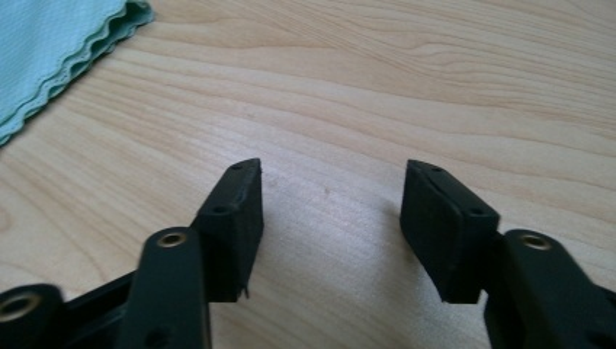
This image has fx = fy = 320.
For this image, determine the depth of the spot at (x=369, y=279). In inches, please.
3.9 in.
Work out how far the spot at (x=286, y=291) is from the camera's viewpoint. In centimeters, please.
9.7 cm.
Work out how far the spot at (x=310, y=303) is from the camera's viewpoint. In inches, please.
3.8 in.
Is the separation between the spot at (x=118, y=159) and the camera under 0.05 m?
No.
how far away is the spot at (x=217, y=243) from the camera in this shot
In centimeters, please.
6.8 cm.
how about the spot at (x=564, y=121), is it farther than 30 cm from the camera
No.
